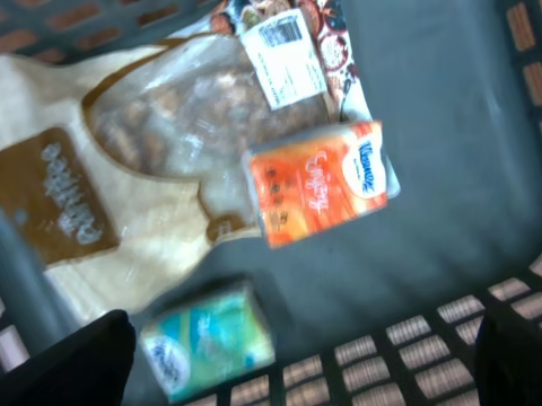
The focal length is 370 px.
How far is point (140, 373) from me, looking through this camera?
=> ~10.2 in
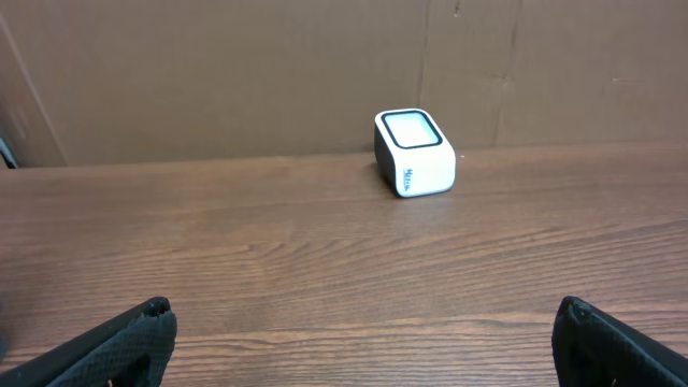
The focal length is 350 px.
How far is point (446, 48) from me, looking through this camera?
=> ~22.0 in
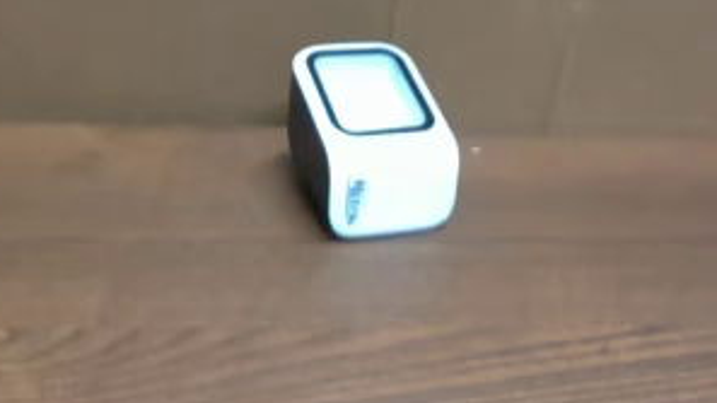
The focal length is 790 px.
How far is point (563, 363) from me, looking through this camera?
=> ~17.2 in
